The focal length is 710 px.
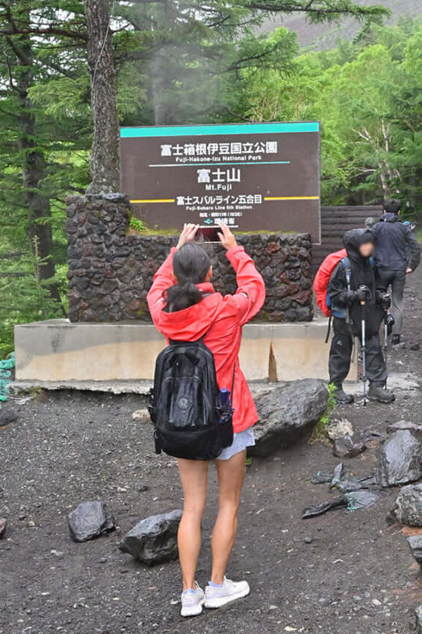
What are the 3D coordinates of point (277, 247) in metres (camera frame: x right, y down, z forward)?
(0.90, -0.94, 9.64)

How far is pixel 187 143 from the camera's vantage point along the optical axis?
9.95m

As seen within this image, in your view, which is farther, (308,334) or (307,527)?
(308,334)

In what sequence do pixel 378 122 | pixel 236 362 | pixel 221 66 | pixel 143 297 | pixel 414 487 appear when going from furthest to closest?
pixel 378 122 > pixel 221 66 > pixel 143 297 > pixel 414 487 > pixel 236 362

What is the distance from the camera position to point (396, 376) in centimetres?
988

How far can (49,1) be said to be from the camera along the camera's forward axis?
16657mm

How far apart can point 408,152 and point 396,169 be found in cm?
567

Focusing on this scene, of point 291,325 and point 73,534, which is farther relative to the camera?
point 291,325

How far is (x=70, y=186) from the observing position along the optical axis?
18803mm

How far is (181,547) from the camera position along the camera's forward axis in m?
4.01

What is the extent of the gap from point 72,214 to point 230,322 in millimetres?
6609

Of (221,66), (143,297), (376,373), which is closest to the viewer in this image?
(376,373)

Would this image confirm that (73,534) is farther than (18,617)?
Yes

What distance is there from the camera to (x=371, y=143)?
49.9 meters

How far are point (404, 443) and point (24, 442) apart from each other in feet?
14.7

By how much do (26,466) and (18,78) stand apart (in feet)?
44.8

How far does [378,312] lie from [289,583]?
425cm

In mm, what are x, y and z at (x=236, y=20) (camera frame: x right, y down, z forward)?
(662, -7549, 18261)

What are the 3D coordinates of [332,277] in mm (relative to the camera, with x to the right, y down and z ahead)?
(1385, -453, 8062)

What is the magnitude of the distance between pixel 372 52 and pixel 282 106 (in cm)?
3138

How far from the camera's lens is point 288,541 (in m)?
5.25

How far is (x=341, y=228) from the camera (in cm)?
1406

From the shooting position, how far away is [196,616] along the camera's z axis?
13.7 feet
